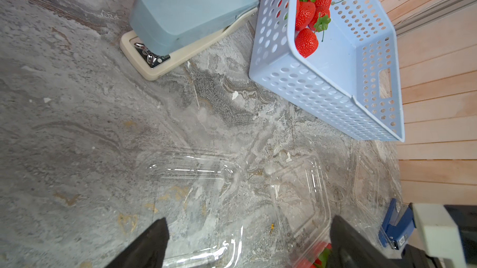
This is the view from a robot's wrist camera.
| tip-to-container at <329, 82> offset | right 8.9 cm / up 3.8 cm / forward 13.1 cm |
